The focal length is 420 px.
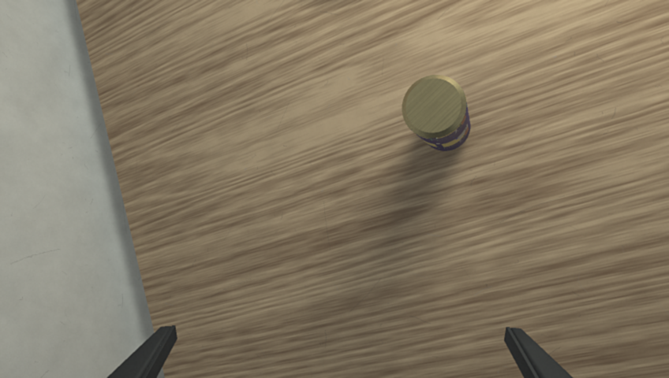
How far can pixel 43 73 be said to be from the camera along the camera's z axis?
61.7cm

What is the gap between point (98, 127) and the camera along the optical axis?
2.229 ft

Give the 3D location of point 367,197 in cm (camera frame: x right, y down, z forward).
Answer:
(3.9, 1.0, 50.7)

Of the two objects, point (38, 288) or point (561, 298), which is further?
point (38, 288)

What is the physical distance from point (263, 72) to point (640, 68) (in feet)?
1.366

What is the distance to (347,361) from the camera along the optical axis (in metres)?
0.515

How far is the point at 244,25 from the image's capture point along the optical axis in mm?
562

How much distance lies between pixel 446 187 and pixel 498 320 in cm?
15.5

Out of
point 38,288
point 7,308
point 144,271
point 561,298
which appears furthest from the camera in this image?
point 144,271

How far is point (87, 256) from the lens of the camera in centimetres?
59.5

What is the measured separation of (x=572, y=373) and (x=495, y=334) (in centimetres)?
8.1

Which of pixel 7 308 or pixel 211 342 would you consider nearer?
pixel 7 308

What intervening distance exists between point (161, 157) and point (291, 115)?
210 millimetres

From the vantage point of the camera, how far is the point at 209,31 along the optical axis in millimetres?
580

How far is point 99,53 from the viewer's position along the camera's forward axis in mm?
645

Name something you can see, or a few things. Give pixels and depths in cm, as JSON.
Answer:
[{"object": "can", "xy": [437, 112], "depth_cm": 35.0}]

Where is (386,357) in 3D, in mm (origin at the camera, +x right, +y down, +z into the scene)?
(62, 199, 499)

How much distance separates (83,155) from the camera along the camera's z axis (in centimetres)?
63.8
